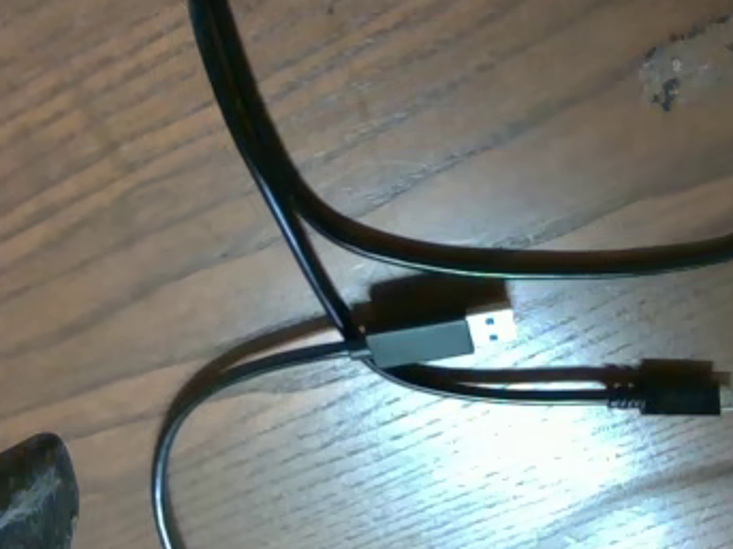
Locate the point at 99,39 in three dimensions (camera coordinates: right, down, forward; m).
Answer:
(-0.066, -0.059, 0.176)

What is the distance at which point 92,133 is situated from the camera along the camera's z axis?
18.6 cm

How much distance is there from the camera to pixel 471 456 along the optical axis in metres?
0.213

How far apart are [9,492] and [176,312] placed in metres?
0.123

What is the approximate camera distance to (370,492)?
22.2 centimetres

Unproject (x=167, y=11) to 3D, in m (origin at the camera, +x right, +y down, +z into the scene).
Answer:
(-0.048, -0.065, 0.172)

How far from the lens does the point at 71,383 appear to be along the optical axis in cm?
21.7

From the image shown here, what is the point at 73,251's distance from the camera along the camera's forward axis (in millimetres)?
200

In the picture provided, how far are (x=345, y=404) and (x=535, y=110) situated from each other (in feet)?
0.334

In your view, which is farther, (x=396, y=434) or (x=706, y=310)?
(x=396, y=434)

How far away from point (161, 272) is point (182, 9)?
0.071m

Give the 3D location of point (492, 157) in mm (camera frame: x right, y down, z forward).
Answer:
(33, -30, 177)

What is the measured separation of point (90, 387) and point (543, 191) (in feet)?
0.481

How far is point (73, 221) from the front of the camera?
19.6cm

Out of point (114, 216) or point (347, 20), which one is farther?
point (114, 216)

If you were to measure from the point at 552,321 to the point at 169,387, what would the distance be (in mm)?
115

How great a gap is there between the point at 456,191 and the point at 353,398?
2.78 inches

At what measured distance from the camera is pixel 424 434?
0.694 feet

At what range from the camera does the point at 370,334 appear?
0.632 feet

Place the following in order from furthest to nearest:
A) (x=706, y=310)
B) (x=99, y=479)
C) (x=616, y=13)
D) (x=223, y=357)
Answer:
(x=99, y=479) → (x=223, y=357) → (x=706, y=310) → (x=616, y=13)

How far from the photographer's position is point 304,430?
0.706ft

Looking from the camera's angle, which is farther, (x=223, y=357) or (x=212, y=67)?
(x=223, y=357)

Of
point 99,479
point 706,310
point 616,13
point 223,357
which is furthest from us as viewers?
point 99,479
